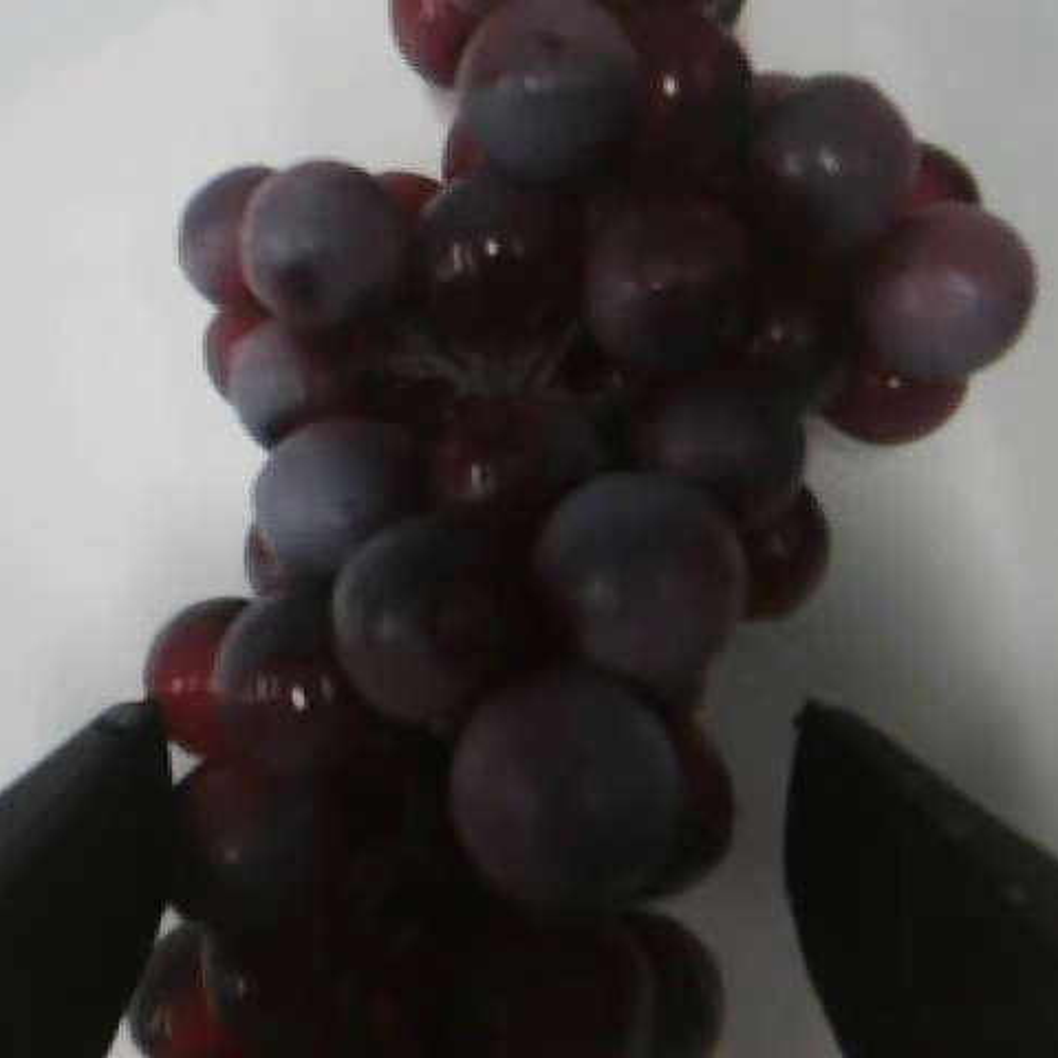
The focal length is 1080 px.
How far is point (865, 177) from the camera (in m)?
0.11
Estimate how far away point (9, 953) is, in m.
0.08
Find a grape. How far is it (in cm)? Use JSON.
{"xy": [611, 329], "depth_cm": 10.5}
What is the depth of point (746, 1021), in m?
0.16
